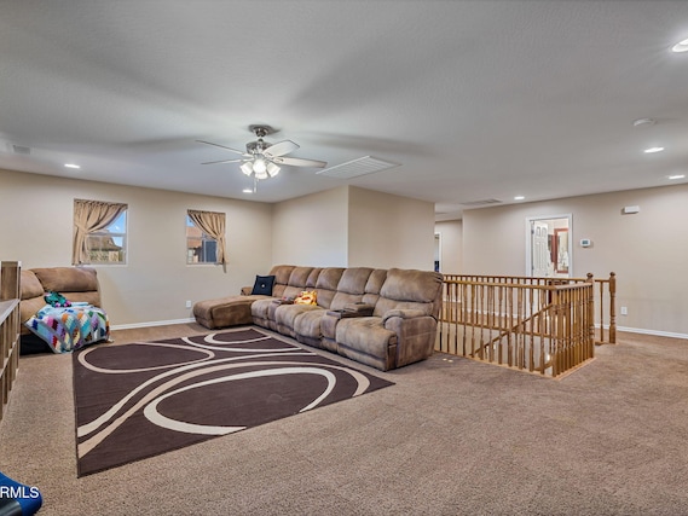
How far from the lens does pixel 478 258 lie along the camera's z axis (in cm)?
839

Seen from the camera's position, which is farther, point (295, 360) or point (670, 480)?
point (295, 360)

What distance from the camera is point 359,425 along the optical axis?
2.51 metres

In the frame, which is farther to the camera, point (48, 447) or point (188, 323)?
point (188, 323)

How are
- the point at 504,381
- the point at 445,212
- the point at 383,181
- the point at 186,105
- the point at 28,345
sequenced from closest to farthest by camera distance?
the point at 186,105 < the point at 504,381 < the point at 28,345 < the point at 383,181 < the point at 445,212

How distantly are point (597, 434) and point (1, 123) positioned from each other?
5.70 m

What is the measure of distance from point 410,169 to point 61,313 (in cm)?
509

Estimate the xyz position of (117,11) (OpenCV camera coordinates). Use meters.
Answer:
(-1.20, -1.30, 1.81)

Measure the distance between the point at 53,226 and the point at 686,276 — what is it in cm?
1009

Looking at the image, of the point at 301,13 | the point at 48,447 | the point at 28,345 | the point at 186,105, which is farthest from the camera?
the point at 28,345

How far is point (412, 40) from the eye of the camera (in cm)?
205

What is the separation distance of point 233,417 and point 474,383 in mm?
2252

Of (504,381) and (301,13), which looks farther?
(504,381)

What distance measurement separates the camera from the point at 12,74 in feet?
7.93

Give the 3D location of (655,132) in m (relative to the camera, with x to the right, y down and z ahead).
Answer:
(3.08, -1.24, 3.46)

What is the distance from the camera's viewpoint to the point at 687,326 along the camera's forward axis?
18.4ft

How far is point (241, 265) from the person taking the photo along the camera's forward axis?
746cm

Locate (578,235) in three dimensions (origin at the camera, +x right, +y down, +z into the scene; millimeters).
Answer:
(4535, -445, 6763)

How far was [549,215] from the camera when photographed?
7179 mm

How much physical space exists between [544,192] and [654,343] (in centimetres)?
293

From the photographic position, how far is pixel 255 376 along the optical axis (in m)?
3.53

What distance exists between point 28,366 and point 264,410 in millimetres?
3069

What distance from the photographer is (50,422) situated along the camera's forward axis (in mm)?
2510
